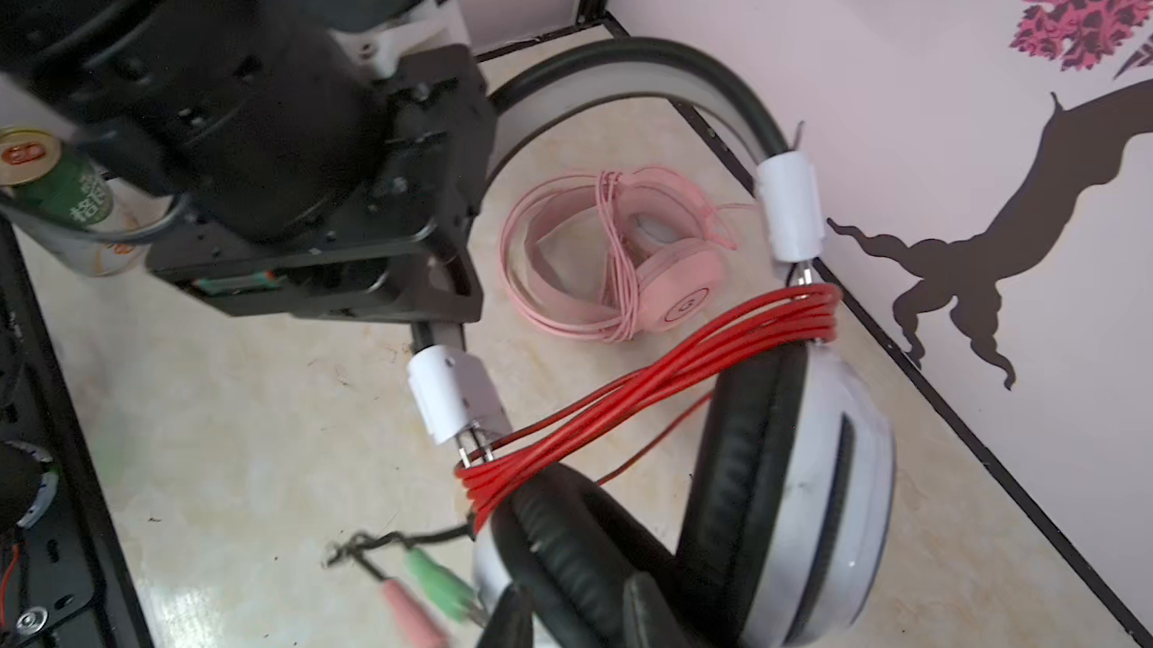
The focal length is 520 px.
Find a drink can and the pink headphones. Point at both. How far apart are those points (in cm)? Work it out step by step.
Drink can: at (58, 188), depth ≈ 39.1 cm
Pink headphones: at (665, 278), depth ≈ 47.9 cm
Offset in the image plane ≈ 47.3 cm
Depth offset = 47.9 - 39.1 = 8.8 cm
Total distance = sqrt(offset in the image plane^2 + depth offset^2) = sqrt(47.3^2 + 8.8^2) = 48.1 cm
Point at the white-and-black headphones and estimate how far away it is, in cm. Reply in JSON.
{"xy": [796, 495], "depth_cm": 13.7}
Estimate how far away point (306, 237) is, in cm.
14.1
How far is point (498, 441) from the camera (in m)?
0.20
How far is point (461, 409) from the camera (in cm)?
18.8
